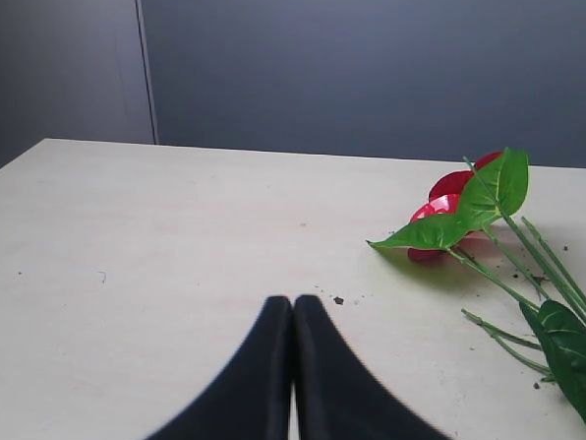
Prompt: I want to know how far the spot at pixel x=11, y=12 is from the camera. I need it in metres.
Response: 0.785

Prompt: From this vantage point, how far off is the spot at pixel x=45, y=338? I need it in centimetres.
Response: 37.7

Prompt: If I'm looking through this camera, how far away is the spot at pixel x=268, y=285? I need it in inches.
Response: 17.3

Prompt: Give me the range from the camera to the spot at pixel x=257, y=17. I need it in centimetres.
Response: 76.8

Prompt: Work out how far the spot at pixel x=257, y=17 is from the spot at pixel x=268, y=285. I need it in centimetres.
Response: 50.6

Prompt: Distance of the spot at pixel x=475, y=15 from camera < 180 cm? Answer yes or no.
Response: yes

